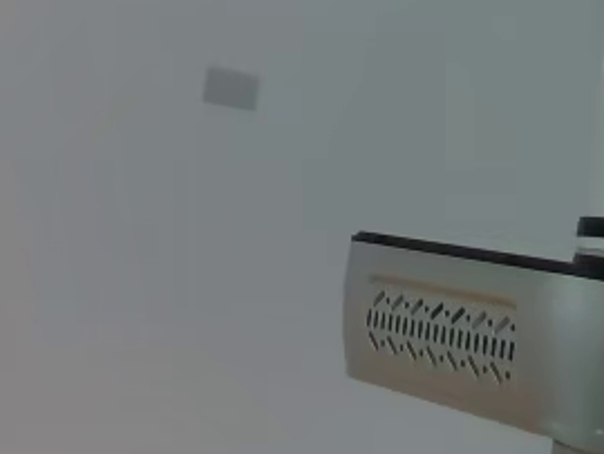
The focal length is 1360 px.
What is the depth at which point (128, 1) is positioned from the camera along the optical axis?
0.74m

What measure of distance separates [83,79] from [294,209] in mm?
138

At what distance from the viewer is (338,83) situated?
0.73 m

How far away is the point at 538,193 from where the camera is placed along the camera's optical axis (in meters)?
0.73

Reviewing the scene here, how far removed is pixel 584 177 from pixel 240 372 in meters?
0.22

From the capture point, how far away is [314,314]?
760 millimetres

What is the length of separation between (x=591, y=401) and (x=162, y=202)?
0.38 m

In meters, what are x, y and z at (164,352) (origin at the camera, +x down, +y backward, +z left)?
(0.071, -0.778, 0.078)

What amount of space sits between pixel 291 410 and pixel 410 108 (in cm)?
18.3

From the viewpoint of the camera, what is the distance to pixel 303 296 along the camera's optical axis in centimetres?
76.0

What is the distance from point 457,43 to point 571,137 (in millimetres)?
78

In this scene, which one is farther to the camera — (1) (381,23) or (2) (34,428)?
(2) (34,428)

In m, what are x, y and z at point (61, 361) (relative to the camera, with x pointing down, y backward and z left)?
(0.077, -0.789, 0.138)

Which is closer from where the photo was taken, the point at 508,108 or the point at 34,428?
the point at 508,108

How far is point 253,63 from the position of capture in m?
0.74

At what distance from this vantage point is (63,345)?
30.98 inches

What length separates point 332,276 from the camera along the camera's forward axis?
0.75 metres

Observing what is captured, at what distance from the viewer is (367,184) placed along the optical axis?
74.1 centimetres

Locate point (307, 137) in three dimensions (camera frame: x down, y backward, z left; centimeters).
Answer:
(-4.9, -74.2, -0.3)

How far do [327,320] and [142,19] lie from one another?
196 millimetres
